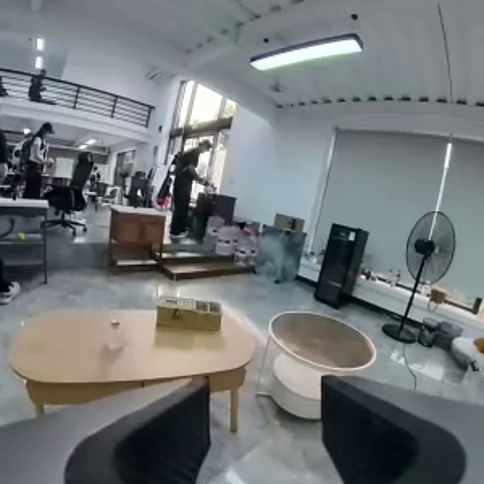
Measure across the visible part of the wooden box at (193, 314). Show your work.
Real size: about 32.8 cm
Edges: (156, 312), (222, 317)
Size in pixels = sqrt((222 - 156)^2 + (317 - 312)^2) = 66 px
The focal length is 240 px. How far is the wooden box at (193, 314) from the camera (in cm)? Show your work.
Distance = focal length * real size / size in pixels = 240 * 32.8 / 66 = 119.3 cm
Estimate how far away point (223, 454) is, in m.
0.981
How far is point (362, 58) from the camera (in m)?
2.301
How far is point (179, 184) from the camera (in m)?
4.025
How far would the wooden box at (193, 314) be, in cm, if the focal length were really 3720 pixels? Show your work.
Distance = focal length * real size / size in pixels = 3720 * 32.8 / 66 = 1848.7 cm
